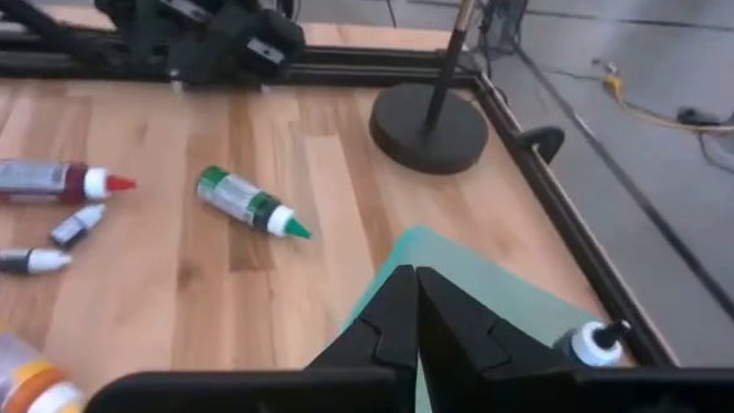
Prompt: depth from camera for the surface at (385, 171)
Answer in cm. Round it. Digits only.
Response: 49

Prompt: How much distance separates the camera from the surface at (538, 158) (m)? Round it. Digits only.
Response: 0.53

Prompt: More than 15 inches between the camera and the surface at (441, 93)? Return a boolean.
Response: true

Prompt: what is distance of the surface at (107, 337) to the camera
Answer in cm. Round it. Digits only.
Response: 32

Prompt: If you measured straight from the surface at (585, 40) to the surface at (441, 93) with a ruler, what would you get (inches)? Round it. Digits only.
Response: 122

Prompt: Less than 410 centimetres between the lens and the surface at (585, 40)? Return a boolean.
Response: true

